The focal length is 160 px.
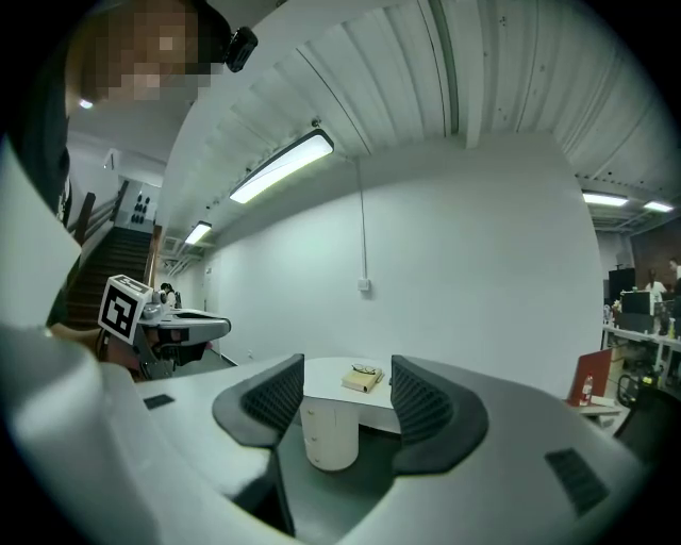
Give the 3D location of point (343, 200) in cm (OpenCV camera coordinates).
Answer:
(0.8, -74.6, 149.6)

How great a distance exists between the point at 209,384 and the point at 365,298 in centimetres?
126.2

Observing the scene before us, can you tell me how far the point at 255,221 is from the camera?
2.254 m

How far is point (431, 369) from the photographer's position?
0.077 metres

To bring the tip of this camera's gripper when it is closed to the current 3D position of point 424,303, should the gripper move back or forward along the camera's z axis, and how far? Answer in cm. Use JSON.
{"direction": "forward", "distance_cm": 95.7}

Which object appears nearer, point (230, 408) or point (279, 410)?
point (230, 408)

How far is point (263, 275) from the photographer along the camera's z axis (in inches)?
78.24

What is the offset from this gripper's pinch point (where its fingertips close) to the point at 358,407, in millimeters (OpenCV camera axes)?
(86, 611, 570)

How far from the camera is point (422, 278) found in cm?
108.7

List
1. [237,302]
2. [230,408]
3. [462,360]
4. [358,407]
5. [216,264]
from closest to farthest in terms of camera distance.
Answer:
[230,408]
[358,407]
[462,360]
[237,302]
[216,264]

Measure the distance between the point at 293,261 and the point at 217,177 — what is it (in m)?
1.461

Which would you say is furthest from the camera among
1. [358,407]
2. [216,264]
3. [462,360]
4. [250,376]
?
[216,264]

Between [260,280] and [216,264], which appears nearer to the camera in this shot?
[260,280]

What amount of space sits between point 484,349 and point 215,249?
4.620 metres

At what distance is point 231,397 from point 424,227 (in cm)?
132.4

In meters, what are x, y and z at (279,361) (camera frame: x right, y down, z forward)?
(-0.041, 0.055, 0.093)

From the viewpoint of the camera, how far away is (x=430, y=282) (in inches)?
41.60

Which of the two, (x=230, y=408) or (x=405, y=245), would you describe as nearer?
(x=230, y=408)

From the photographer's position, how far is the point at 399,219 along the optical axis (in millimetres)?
1210

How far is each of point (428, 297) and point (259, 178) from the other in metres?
1.688

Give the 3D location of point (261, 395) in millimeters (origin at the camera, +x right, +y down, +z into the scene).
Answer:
(-40, 59, 63)

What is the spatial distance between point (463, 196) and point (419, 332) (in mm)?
1079

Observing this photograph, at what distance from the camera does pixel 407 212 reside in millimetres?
1185

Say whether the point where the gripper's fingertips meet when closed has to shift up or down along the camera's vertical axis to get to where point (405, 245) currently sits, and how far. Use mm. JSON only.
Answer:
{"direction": "up", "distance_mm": 288}

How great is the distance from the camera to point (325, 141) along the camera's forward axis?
34.98 inches

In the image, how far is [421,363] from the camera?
8.8 cm

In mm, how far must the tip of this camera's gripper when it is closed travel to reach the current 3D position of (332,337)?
1383
